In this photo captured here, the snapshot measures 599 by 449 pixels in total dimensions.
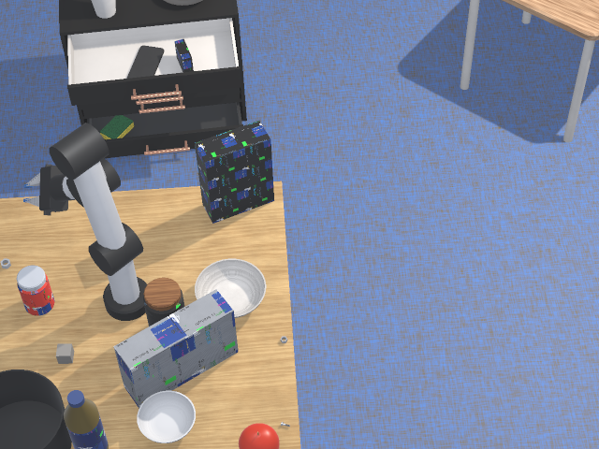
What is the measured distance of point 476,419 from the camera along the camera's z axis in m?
3.242

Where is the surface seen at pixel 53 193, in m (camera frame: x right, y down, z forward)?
(-0.505, -0.064, 2.539)

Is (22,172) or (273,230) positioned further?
(22,172)

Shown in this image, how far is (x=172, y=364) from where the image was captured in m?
2.399

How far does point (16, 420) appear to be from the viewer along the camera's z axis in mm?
2428

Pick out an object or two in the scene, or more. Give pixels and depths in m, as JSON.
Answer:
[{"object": "cube", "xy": [65, 354], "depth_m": 2.490}, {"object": "box", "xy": [235, 171], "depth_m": 2.622}]

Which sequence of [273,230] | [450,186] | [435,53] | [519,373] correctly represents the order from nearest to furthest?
[273,230], [519,373], [450,186], [435,53]

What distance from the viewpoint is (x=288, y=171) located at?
12.385 ft

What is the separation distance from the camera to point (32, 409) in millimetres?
2443

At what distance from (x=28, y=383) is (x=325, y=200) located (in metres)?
1.483

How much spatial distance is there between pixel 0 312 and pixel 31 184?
0.280 meters

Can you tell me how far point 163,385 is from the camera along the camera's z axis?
7.983 feet

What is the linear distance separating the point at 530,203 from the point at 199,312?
157.5cm

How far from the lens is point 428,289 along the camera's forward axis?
349.8 centimetres

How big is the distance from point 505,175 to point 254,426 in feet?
5.464

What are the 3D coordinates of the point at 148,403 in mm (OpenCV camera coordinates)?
(-297, 352, 2425)

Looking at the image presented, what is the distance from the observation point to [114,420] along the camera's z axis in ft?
7.967

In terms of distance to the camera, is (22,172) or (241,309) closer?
(241,309)
